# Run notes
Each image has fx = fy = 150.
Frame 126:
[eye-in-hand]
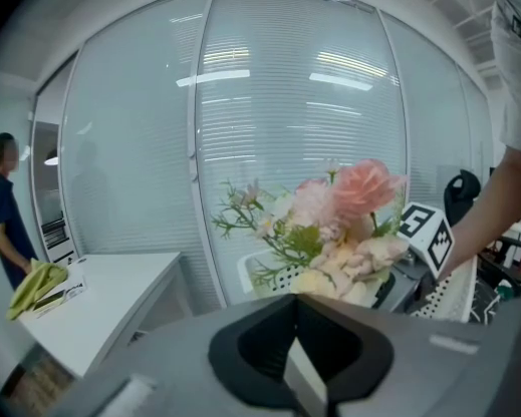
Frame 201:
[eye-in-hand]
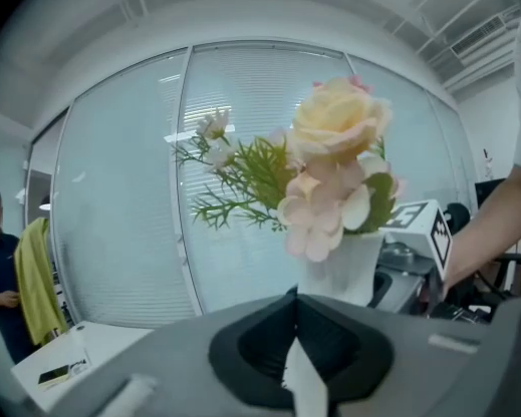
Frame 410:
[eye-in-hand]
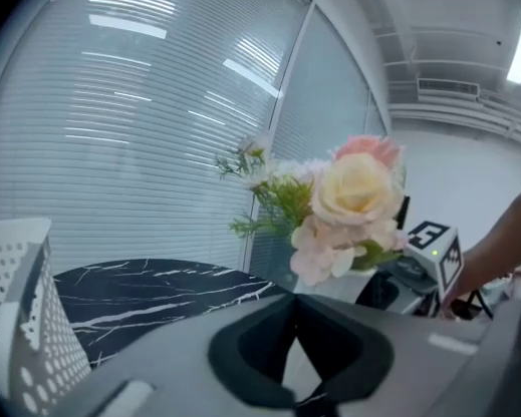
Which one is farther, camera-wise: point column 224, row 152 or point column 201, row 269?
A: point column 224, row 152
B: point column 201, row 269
A

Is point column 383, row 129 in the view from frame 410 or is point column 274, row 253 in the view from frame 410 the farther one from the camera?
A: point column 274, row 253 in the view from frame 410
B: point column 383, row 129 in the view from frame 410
B

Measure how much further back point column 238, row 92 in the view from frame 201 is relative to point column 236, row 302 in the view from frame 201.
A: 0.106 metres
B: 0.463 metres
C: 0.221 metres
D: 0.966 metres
A

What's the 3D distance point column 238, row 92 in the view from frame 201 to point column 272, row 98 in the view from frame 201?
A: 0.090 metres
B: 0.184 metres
B

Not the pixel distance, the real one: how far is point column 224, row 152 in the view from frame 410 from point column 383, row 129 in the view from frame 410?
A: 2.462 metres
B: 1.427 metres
A

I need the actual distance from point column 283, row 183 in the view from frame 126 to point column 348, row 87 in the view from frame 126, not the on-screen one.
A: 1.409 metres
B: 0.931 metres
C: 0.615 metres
C

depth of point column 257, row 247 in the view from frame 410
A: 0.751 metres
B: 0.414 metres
A

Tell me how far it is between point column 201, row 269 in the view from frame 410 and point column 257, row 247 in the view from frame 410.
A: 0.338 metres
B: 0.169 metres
A

